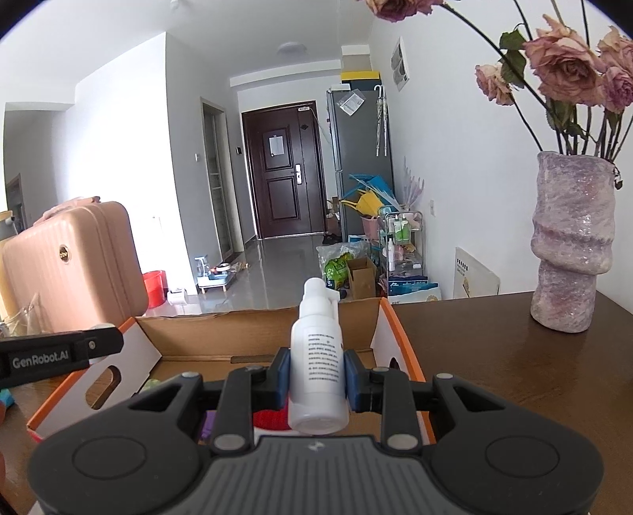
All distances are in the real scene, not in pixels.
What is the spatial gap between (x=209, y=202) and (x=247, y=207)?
4.108ft

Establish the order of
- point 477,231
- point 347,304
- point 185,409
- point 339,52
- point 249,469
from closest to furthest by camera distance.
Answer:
point 249,469
point 185,409
point 347,304
point 477,231
point 339,52

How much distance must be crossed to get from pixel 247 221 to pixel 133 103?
2.537m

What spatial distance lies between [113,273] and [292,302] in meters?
2.045

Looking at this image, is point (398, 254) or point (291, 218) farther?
point (291, 218)

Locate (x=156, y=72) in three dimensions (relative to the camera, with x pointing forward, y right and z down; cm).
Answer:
(191.0, -151.6, -200.7)

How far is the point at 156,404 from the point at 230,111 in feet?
15.094

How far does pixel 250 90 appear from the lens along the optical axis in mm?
3787

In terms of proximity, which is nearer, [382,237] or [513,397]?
[513,397]

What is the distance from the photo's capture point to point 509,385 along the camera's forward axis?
25.1 cm

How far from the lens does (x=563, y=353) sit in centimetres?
26.9

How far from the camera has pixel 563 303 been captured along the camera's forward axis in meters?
0.296

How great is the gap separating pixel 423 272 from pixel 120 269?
1807mm

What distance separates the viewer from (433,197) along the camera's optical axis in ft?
5.105

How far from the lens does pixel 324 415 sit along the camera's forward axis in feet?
0.348

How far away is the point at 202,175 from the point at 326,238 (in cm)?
192.6

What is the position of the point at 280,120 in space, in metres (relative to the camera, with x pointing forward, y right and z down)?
(4.031, -0.577, -2.560)

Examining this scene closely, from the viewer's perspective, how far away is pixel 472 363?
0.296m

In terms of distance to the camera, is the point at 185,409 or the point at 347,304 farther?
the point at 347,304

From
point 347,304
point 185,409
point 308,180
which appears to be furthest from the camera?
point 308,180

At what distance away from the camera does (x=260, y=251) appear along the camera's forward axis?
4.091 meters

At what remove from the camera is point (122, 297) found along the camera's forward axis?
40.4 centimetres

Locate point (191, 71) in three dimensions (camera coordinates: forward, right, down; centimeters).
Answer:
(239.6, -139.9, -237.5)
